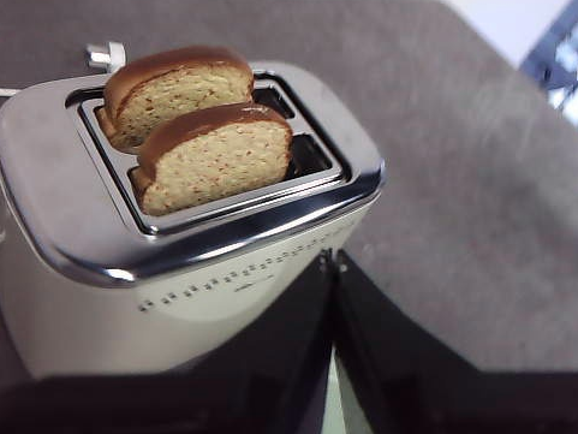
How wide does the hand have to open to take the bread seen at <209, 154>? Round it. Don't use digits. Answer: Six centimetres.
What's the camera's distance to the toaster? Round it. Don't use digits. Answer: Twenty-nine centimetres.
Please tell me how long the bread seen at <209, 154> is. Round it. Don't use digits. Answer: Ten centimetres.
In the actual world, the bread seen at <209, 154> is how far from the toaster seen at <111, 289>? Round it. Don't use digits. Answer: Nine centimetres.
